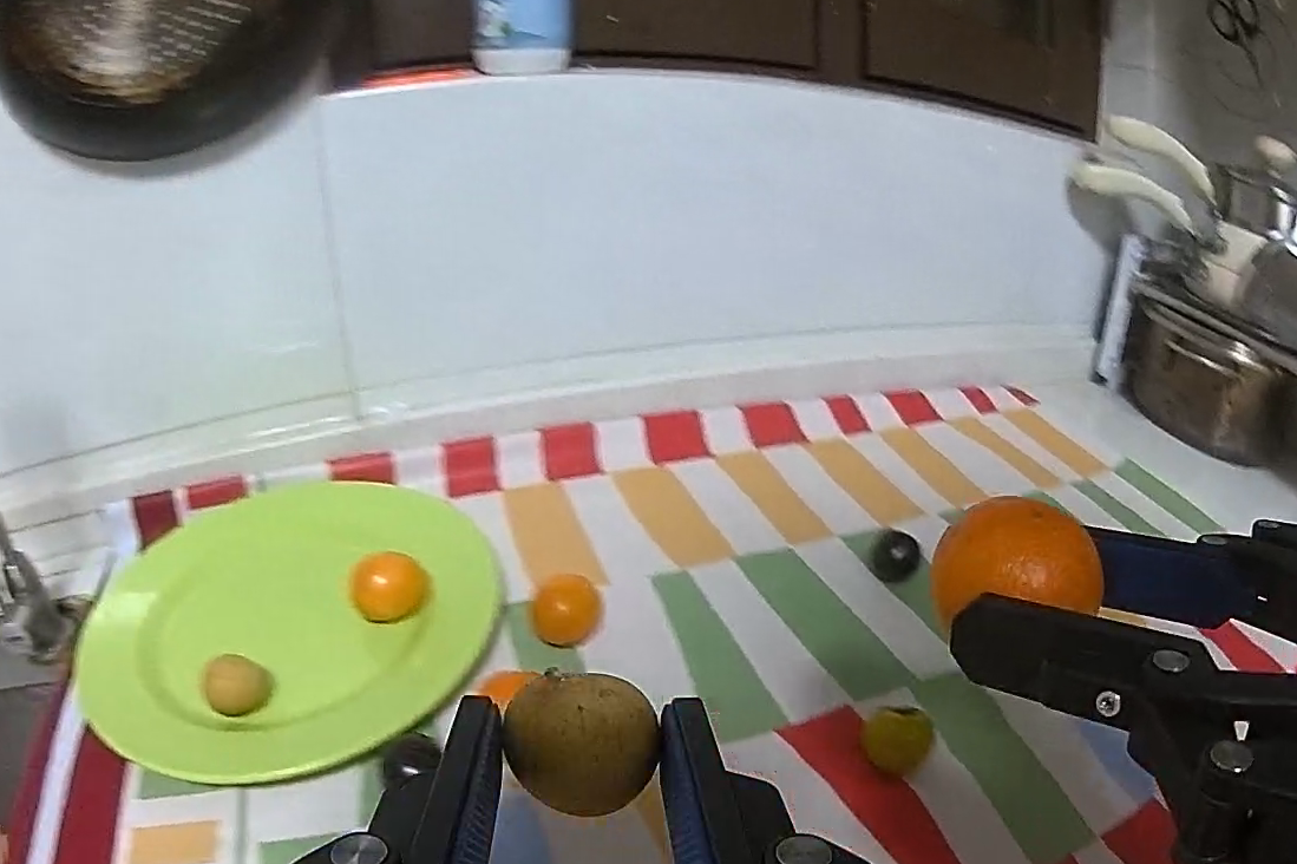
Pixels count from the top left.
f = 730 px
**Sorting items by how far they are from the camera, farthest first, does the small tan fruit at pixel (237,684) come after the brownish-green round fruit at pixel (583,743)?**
no

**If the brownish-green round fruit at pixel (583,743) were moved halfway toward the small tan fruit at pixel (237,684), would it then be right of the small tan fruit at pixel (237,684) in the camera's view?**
yes

